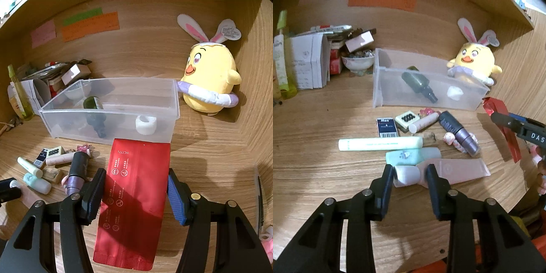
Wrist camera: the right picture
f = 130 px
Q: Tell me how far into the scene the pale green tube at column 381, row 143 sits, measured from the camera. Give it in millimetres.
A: 154 millimetres
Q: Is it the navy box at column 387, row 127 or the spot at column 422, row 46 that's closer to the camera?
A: the navy box at column 387, row 127
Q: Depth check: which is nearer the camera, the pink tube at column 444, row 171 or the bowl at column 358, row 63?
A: the pink tube
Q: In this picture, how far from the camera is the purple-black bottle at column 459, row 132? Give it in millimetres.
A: 194 millimetres
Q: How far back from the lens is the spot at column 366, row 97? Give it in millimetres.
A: 245 millimetres
